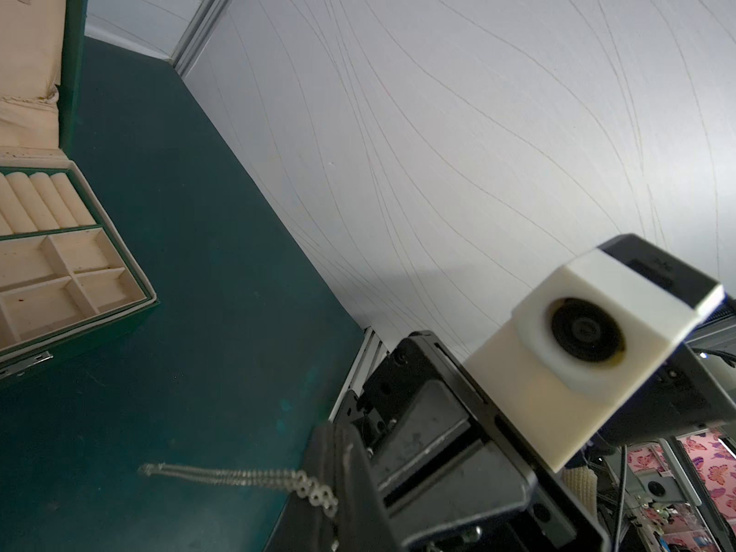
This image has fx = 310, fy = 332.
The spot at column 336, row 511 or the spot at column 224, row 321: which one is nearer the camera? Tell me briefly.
The spot at column 336, row 511, I think.
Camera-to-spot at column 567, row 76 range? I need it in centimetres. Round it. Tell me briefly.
53 cm, roughly.
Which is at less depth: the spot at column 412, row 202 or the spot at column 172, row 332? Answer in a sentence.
The spot at column 172, row 332 is the nearer one.
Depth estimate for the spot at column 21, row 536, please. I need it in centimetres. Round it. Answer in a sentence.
It's roughly 20 cm from the lens.
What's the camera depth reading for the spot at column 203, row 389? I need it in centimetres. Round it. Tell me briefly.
Somewhere near 35 cm.
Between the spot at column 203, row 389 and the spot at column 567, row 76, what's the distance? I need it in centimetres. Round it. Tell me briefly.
Roughly 70 cm in a straight line.
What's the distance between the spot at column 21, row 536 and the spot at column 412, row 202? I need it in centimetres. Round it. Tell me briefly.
Best guess: 64 cm.
